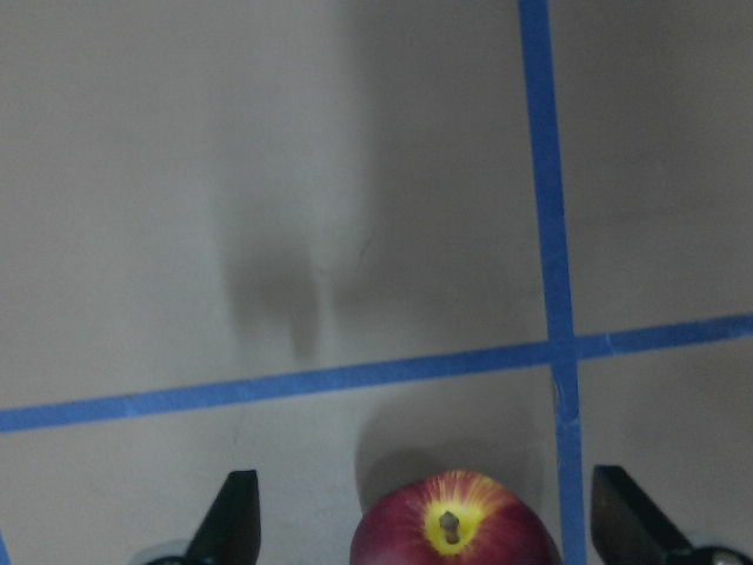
Query: In this image, how far are the gripper's fingertips from the red apple near (455,517)? Roughly is fine. Don't use digits.
Result: Four centimetres.
